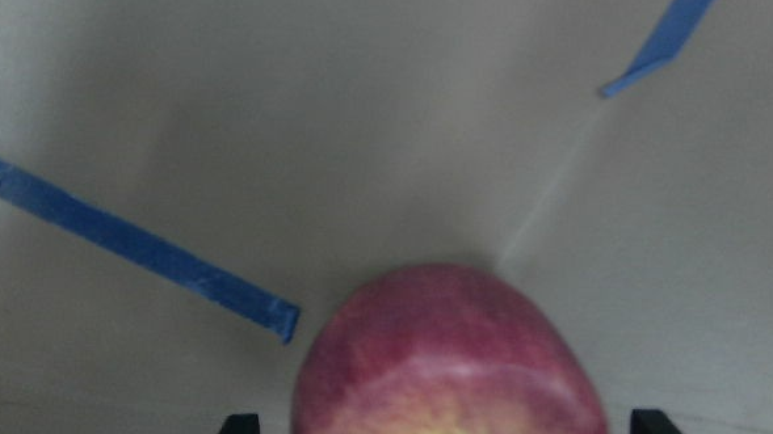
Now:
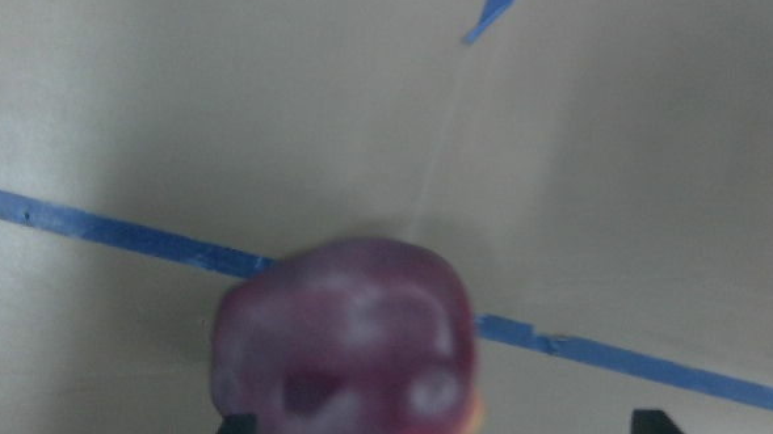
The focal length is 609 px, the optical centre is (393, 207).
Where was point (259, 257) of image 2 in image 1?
[275, 298]
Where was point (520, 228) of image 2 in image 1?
[601, 335]
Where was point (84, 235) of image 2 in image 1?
[65, 223]
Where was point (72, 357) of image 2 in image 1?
[21, 364]
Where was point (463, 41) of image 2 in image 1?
[599, 92]
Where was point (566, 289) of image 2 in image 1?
hidden
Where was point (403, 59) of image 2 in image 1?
[517, 97]
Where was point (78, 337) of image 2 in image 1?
[32, 343]
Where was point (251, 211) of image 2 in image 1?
[279, 241]
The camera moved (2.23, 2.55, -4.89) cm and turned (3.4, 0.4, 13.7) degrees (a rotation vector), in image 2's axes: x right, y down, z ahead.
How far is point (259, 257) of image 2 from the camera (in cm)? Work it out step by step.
In image 1: (275, 298)
Lens distortion: small
Without the rotation = (275, 298) rotated by (-3.4, -0.4, -13.7) degrees = (299, 361)
Parallax in y = 361 - 257 = 104 px
Pixels from centre = 361 - 207 = 154 px
Depth = (focal length * move down - pixels from centre * move ahead) / parallax = (609 * 2.55 - 154 * (-4.89)) / 104 = (1552.95 - (-753.06)) / 104 = 2306.01 / 104 = 22.2 cm
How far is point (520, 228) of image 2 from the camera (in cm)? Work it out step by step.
In image 1: (601, 335)
Lens distortion: small
Without the rotation = (601, 335) rotated by (-3.4, -0.4, -13.7) degrees = (628, 319)
Parallax in x = 628 - 520 = 108 px
Pixels from centre = 628 - 393 = 235 px
Depth = (focal length * move right - pixels from centre * move ahead) / parallax = (609 * 2.23 - 235 * (-4.89)) / 108 = (1358.07 - (-1149.15)) / 108 = 2507.22 / 108 = 23.2 cm
